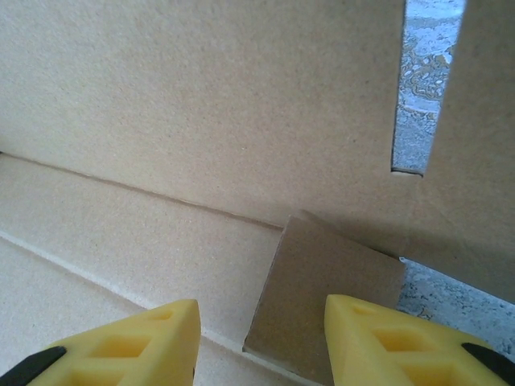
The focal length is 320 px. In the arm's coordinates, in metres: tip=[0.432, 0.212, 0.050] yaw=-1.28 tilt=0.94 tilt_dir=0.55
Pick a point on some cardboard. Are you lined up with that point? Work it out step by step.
Cardboard: pixel (317, 264)
Where the gripper would land, going straight down: (268, 314)
Gap right in the picture ≈ 0.016 m
Gap up in the picture ≈ 0.015 m
Picture right, in the arm's axes = (cos(yaw), sin(yaw)) = (cos(-1.28), sin(-1.28)) = (0.287, -0.958)
Picture up, in the arm's axes = (-sin(yaw), cos(yaw)) = (0.958, 0.287)
Move = gap right × picture right + gap up × picture up = 0.016 × (0.287, -0.958) + 0.015 × (0.958, 0.287) = (0.019, -0.011) m
Goal = tip + move = (0.432, 0.212) + (0.019, -0.011) = (0.451, 0.201) m
Length of the move = √(0.019² + (-0.011)²) = 0.022 m
Lined up (within 0.02 m)? 0.022 ≥ 0.02, so no
